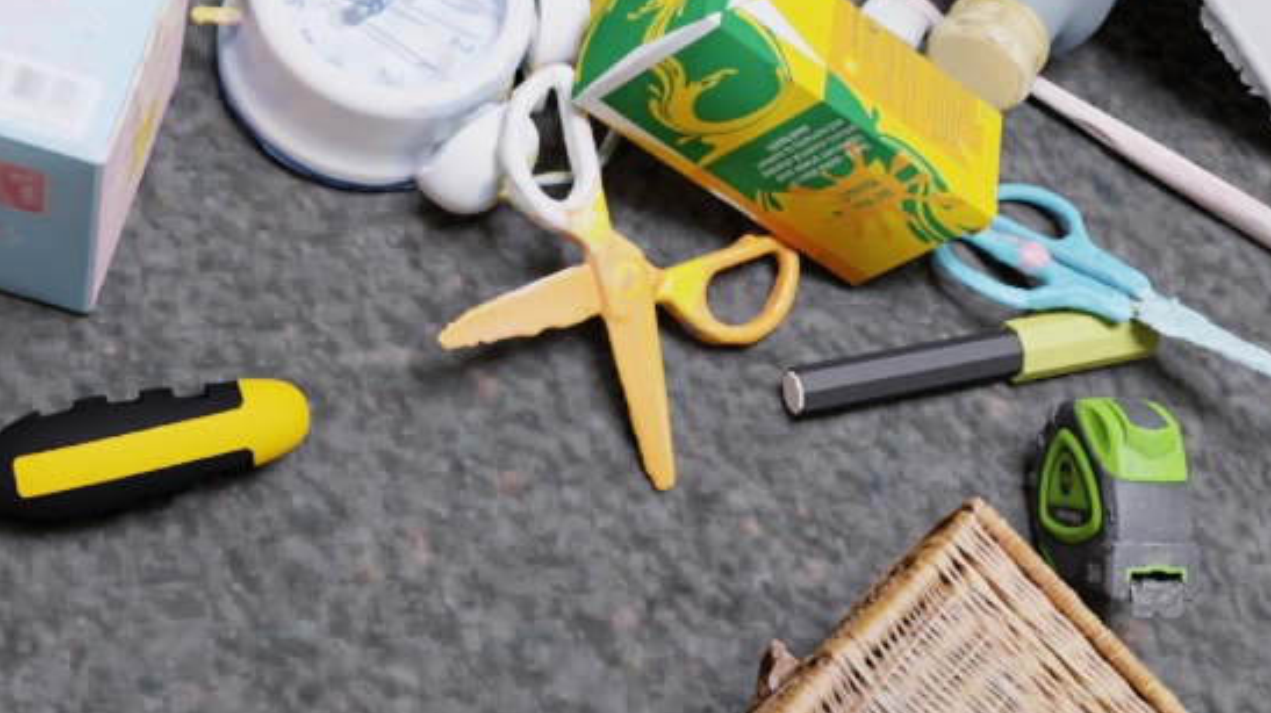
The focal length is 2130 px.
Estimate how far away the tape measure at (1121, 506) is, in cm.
61.7
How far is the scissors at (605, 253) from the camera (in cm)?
61.1
